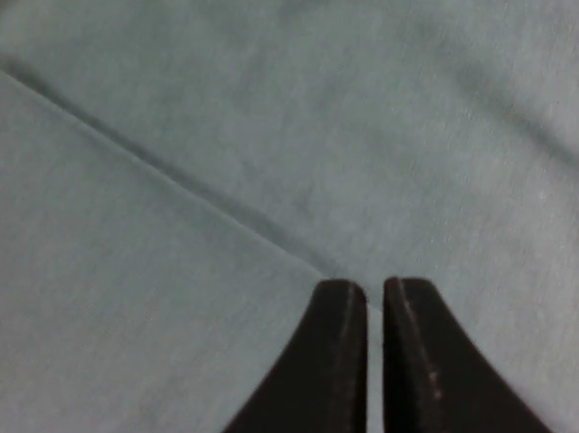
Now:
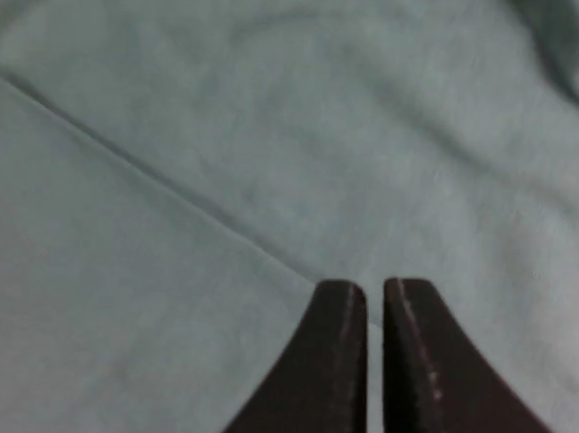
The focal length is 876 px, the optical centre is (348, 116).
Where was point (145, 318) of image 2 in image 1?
[182, 351]
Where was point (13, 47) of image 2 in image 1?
[14, 31]
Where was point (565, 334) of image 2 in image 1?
out of view
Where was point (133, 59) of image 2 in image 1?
[161, 43]
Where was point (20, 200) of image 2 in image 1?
[31, 215]
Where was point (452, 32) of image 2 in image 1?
[552, 2]
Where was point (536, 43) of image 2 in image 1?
out of view
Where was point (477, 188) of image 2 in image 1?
out of view
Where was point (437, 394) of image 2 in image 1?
on the gripper
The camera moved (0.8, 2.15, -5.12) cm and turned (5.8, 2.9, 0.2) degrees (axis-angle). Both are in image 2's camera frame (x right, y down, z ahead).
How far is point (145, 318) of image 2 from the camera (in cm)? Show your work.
In image 1: (182, 351)
Lens distortion: small
Without the rotation = (182, 351) rotated by (-5.8, -2.9, -0.2) degrees = (130, 453)
Parallax in y = 453 - 318 = 135 px
Pixels from centre = 453 - 116 = 337 px
Depth = (focal length · move down - pixels from centre · move ahead) / parallax = (876 · 2.15 - 337 · (-5.12)) / 135 = (1883.4 - (-1725.44)) / 135 = 3608.84 / 135 = 26.7 cm
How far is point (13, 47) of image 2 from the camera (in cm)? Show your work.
In image 1: (14, 31)
Lens distortion: small
Without the rotation = (14, 31) rotated by (-5.8, -2.9, -0.2) degrees = (-36, 120)
Parallax in y = 120 - 47 = 73 px
Pixels from centre = 120 - 116 = 4 px
Depth = (focal length · move down - pixels from centre · move ahead) / parallax = (876 · 2.15 - 4 · (-5.12)) / 73 = (1883.4 - (-20.48)) / 73 = 1903.88 / 73 = 26.1 cm
